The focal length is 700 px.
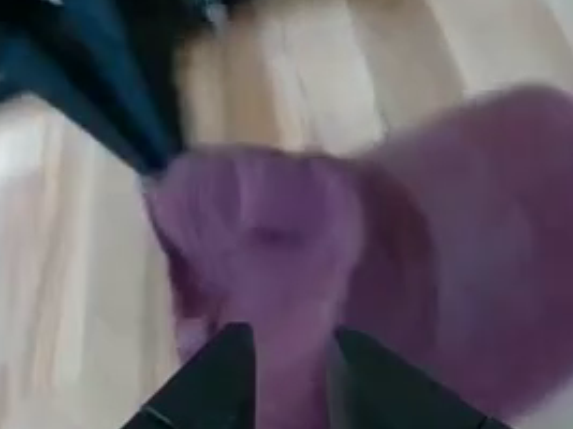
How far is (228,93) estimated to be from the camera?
1.496 feet

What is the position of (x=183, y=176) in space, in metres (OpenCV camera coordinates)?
(-0.032, -0.011, 0.210)

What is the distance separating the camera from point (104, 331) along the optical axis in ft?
1.200

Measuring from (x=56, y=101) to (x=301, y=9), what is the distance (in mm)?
303

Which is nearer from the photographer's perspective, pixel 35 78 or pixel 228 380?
pixel 228 380

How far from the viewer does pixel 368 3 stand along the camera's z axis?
46.4cm

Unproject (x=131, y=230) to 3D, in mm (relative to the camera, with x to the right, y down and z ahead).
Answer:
(-92, 10, 405)

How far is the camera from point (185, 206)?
0.690ft

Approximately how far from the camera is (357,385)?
8.6cm

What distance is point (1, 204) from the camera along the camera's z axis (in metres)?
0.472

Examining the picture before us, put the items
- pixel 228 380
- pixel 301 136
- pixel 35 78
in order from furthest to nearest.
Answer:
1. pixel 301 136
2. pixel 35 78
3. pixel 228 380

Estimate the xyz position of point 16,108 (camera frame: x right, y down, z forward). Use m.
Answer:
(-0.216, -0.084, 0.544)

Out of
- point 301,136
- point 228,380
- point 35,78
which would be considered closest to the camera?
point 228,380

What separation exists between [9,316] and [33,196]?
9.7 centimetres

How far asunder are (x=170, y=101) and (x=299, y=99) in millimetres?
220

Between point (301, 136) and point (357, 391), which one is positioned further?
point (301, 136)

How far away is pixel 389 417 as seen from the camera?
7.6cm

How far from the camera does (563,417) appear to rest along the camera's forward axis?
0.854 feet

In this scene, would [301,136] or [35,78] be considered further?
[301,136]

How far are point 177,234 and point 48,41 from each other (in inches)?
2.73

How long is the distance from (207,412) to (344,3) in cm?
43.4

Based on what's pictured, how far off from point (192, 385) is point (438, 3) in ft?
1.313

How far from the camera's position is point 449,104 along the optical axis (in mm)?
379
